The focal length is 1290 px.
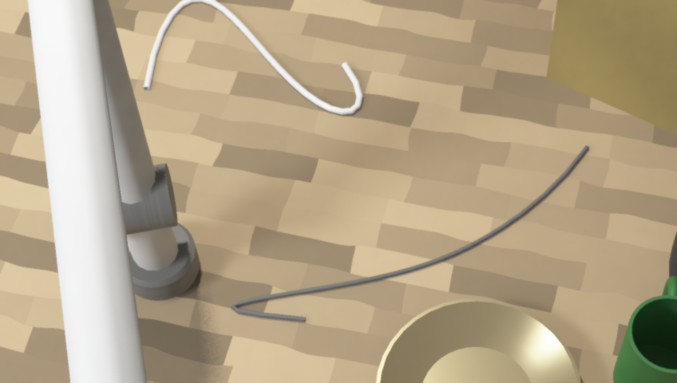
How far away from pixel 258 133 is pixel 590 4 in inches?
13.78

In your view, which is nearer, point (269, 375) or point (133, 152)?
point (133, 152)

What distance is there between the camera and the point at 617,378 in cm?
112.4

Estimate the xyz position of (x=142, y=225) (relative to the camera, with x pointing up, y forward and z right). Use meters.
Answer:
(-0.029, 1.103, -0.167)

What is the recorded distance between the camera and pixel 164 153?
1.294m

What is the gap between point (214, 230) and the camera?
4.083ft

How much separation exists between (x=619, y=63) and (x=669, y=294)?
25.3 cm

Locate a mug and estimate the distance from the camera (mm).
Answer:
(651, 341), 1149 mm

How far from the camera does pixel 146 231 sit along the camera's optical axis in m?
1.126

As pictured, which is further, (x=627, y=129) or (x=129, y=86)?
(x=627, y=129)

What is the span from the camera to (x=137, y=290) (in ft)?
3.925

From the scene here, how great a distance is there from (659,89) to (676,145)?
67mm

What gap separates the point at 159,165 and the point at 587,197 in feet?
1.363

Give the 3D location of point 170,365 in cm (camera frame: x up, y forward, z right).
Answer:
(-15.8, 117.4, -15.2)

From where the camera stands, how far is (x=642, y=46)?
1199mm

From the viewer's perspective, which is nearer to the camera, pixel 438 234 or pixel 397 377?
pixel 397 377

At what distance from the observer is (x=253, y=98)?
1.323 metres

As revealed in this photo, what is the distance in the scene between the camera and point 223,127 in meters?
1.307
